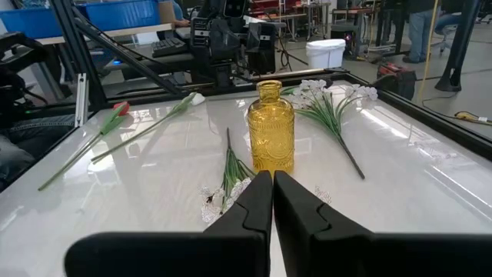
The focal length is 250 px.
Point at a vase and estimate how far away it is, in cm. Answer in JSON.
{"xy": [270, 111], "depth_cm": 32.3}
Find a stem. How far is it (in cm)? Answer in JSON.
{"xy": [340, 139], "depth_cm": 41.7}
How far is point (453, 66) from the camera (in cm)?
291.1
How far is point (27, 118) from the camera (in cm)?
72.0
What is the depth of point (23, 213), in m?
0.328
